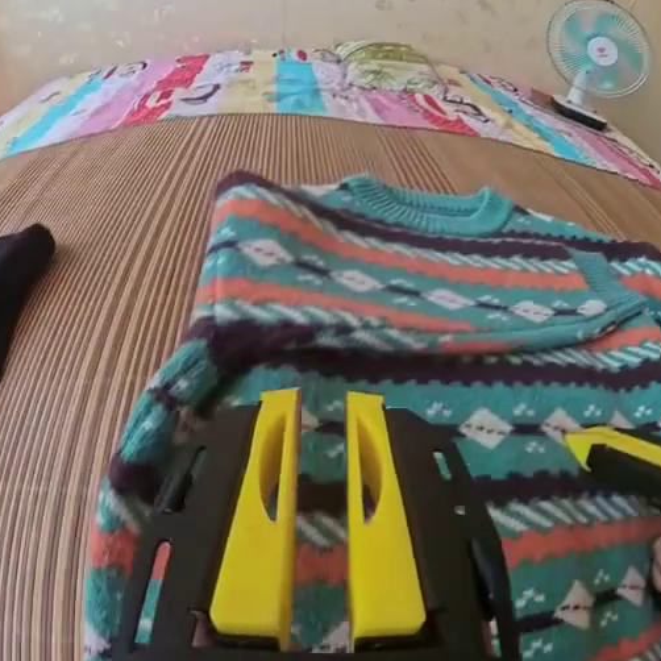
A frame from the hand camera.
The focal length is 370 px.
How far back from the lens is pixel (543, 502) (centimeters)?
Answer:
The camera sees pixel (543, 502) at a depth of 24.4 cm.
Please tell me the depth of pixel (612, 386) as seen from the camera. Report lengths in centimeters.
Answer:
From where the picture was taken, pixel (612, 386) is about 33.1 cm away.
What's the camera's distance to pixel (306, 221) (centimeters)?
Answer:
Pixel (306, 221) has a depth from the camera of 42.6 cm.
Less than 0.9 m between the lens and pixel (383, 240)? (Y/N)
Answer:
Y
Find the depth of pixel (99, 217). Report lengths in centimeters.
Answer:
The distance from the camera to pixel (99, 217) is 48.9 cm.
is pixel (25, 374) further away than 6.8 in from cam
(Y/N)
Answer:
Y
